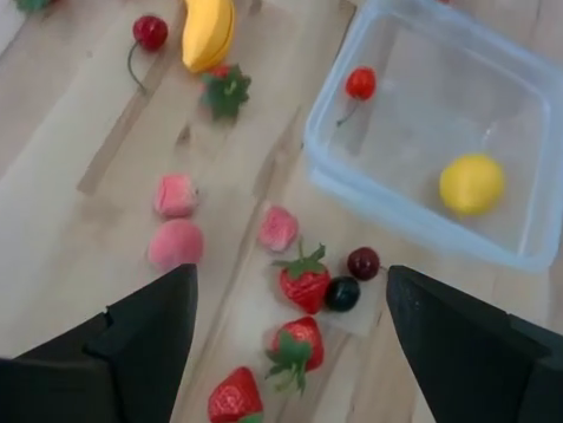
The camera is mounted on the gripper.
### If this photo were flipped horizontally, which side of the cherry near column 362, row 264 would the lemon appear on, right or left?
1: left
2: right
1: left

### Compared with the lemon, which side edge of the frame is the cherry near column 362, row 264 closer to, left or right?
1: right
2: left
2: left

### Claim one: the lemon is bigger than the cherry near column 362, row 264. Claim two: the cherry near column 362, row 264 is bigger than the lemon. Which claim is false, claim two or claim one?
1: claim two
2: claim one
1: claim two

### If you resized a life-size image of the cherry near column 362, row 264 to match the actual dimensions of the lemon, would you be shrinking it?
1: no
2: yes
1: no

